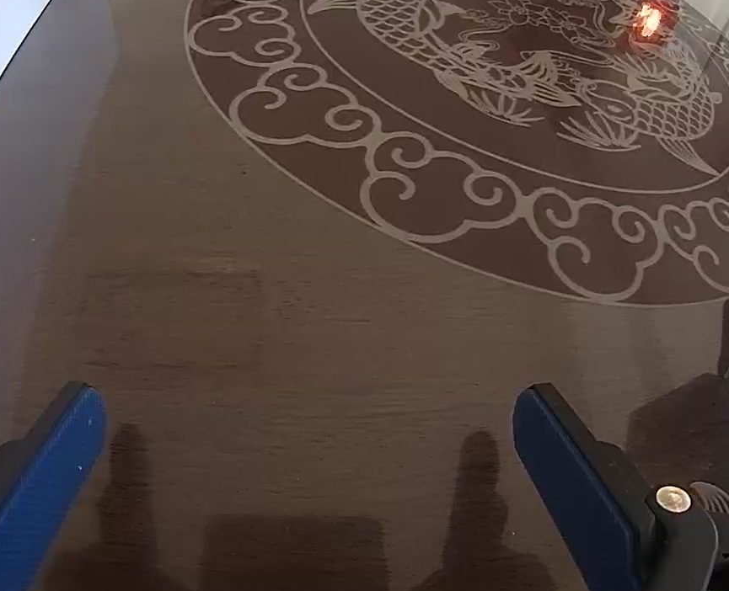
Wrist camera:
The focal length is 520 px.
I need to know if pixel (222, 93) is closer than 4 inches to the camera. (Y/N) N
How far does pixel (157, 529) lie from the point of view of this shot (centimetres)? around 12 centimetres
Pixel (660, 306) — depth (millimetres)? around 170 millimetres
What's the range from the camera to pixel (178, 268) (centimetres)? around 16 centimetres
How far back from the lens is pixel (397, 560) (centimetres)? around 12 centimetres
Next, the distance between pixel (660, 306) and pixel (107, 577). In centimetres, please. around 20 centimetres
